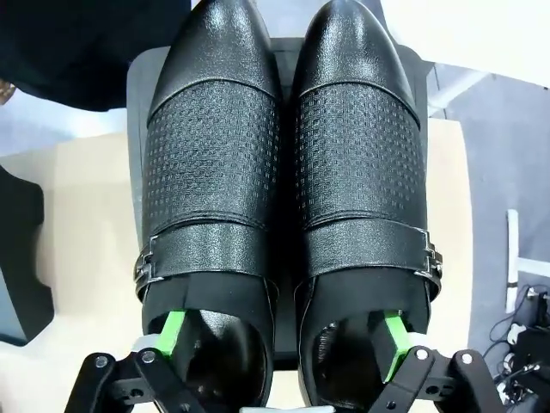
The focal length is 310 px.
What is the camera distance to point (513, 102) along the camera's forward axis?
3.698ft

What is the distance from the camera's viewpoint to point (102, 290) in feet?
0.981

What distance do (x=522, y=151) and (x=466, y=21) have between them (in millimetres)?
1204

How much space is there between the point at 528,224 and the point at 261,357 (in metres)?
1.535

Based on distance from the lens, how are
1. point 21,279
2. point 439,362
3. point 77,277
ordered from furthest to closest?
point 77,277
point 21,279
point 439,362

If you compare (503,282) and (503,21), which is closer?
(503,21)

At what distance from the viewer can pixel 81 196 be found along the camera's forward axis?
303 mm

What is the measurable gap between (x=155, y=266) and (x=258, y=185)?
5.4 cm

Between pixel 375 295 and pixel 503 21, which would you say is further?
pixel 503 21

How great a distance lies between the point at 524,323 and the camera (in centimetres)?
108.4

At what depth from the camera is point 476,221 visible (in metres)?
1.111

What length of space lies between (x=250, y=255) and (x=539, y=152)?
66.12 inches

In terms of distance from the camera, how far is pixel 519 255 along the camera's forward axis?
1099 mm

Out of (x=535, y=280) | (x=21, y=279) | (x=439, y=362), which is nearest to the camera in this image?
(x=439, y=362)

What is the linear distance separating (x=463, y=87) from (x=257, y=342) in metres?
0.713

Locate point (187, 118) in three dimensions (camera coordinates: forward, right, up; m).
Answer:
(0.132, -0.039, 0.042)

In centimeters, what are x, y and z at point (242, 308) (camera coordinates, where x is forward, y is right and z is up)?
(10.8, -1.2, -3.4)

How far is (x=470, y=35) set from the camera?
0.312 m

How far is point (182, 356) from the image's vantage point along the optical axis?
0.322 feet

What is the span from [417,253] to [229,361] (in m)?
0.086

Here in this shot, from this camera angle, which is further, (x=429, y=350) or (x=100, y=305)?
(x=100, y=305)

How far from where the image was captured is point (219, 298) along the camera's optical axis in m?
0.106

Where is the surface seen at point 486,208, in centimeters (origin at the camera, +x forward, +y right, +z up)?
(111.1, 89.2, 1.7)
